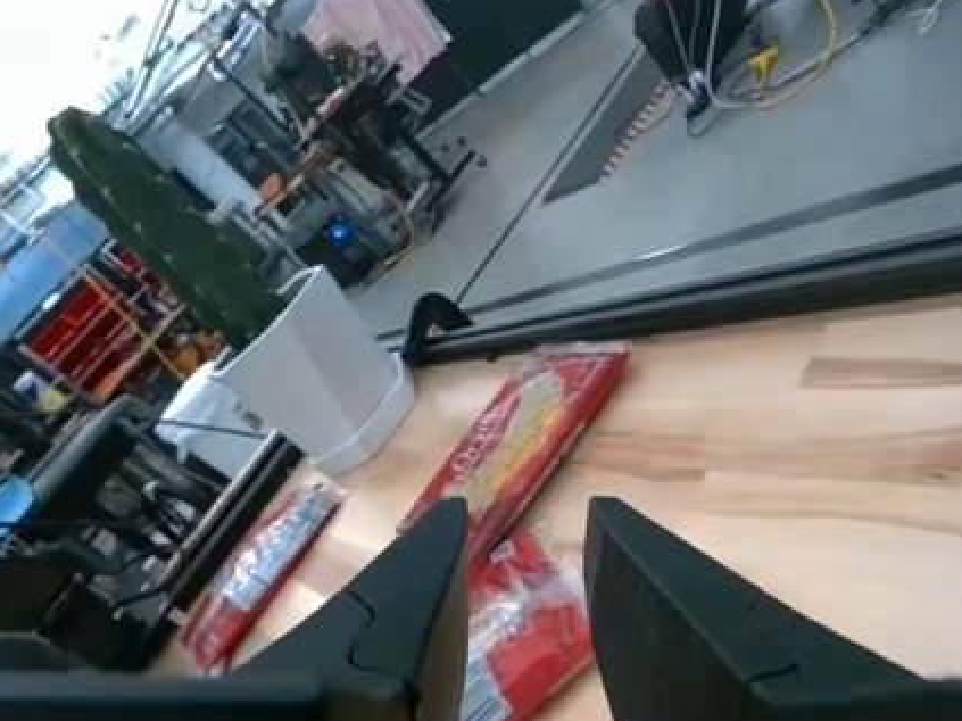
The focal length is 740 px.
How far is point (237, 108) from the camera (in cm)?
469.2
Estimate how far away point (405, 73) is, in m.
4.480
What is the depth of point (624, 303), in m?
0.468
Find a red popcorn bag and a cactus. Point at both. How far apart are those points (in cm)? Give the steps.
Red popcorn bag: at (251, 578), depth ≈ 61.2 cm
Cactus: at (128, 194), depth ≈ 55.7 cm
Offset in the image plane ≈ 31.4 cm
Depth offset = 61.2 − 55.7 = 5.5 cm
Distance = √(offset in the image plane² + depth offset²) = √(31.4² + 5.5²) = 31.9 cm
